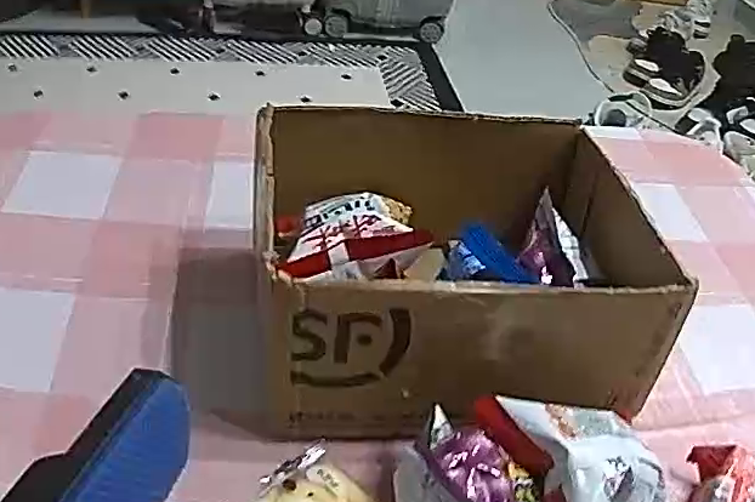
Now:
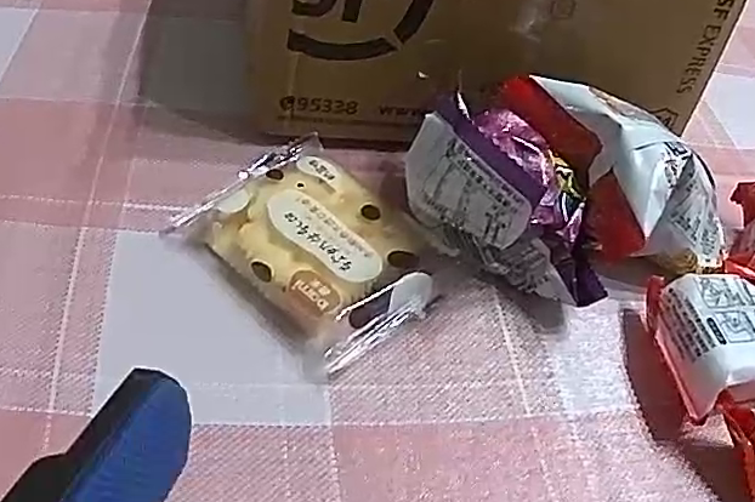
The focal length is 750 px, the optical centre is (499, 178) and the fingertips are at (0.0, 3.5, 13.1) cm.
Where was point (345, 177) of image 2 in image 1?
[347, 482]
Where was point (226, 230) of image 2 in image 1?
out of view
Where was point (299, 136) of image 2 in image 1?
[308, 440]
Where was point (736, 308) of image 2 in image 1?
out of view
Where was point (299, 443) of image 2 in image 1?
out of view
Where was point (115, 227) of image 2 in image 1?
out of view
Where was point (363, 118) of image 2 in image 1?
[361, 423]
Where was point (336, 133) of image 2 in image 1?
[340, 433]
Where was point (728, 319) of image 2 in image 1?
out of view
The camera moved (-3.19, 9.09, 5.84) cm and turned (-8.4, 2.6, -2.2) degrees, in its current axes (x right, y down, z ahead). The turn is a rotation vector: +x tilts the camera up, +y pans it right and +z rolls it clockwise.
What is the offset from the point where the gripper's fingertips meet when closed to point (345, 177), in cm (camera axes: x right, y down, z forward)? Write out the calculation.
Match in image 1: (347, 482)
Lens distortion: too large to triangulate
Depth ≈ 28.3 cm
Right of the camera = (x − centre x) × depth ÷ focal length = (345 − 499) × 28.3 ÷ 750 = -5.8 cm
Down from the camera = (y − centre y) × depth ÷ focal length = (177 − 178) × 28.3 ÷ 750 = 0.0 cm
Offset = (right, down, depth) − fingertips = (-5.8, 0.0, 28.3) − (0.0, 3.5, 13.1) = (-5.8, -3.5, 15.2) cm
Between the fingers? no
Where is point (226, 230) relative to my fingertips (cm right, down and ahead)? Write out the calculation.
Match in image 1: out of view, so can't triangulate
Depth ≈ 24.7 cm
Right of the camera ≈ -9.4 cm
Down from the camera ≈ 1.8 cm
Offset = (right, down, depth) − fingertips = (-9.4, 1.8, 24.7) − (0.0, 3.5, 13.1) = (-9.4, -1.7, 11.6) cm
Between the fingers? no
